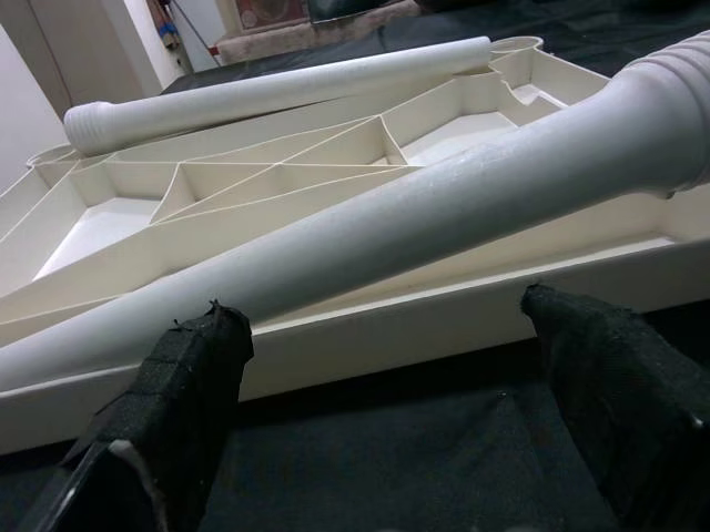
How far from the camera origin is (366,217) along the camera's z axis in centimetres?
14.8

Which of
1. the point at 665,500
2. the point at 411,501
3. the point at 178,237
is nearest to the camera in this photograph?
the point at 665,500

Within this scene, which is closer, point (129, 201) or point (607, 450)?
point (607, 450)

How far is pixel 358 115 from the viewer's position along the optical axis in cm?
39.0

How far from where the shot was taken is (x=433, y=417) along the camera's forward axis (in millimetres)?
166

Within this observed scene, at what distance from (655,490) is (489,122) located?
1.130ft

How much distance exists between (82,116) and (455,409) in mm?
413

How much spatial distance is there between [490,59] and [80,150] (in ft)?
1.217

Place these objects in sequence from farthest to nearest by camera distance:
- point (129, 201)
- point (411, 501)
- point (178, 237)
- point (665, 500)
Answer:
point (129, 201) > point (178, 237) > point (411, 501) > point (665, 500)

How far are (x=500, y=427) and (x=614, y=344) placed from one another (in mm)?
96

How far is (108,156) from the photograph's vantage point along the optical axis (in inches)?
16.10

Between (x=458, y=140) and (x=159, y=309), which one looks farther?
(x=458, y=140)

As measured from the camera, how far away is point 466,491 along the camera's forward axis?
0.470 ft

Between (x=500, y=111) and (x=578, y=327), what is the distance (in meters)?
0.333

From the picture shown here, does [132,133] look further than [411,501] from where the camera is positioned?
Yes

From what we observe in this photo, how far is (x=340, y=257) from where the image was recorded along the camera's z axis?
5.91 inches

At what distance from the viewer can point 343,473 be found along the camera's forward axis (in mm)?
156

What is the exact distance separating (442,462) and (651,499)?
0.094m

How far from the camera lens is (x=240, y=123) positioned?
0.396 m

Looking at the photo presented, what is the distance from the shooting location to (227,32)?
104.1cm

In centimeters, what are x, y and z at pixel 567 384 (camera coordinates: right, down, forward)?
(4.0, 2.3, 8.6)

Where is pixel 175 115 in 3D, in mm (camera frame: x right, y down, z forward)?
(-160, -131, 397)

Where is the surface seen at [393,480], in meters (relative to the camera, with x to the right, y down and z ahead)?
(0.012, 0.072, 0.151)
